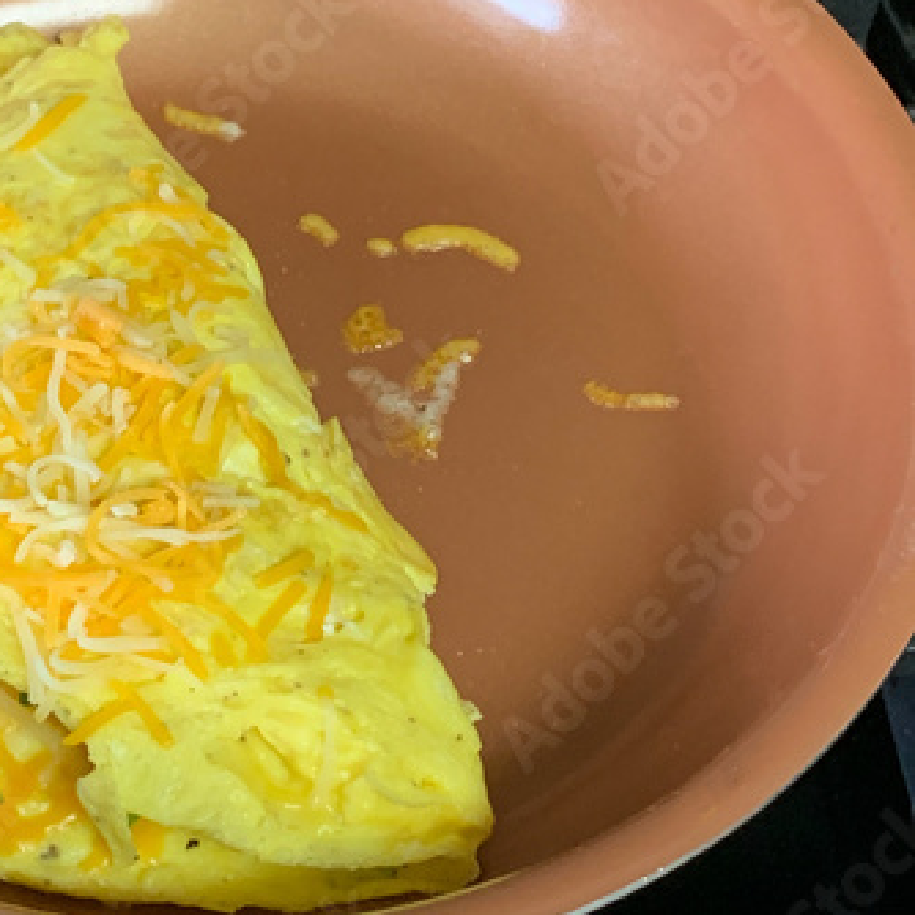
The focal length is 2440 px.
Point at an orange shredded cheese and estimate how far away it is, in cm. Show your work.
Pixel: (628, 398)
Opposite edges: (582, 390), (678, 406)
Apparent size = sqrt((678 - 582)**2 + (406 - 390)**2) = 97 px
Real size ~ 1.9 cm
Distance from the camera = focal length * real size / apparent size = 2440 * 1.9 / 97 = 47.8 cm
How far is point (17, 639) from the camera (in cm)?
41.1
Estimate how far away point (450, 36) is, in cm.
52.2
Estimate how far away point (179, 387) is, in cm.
43.3
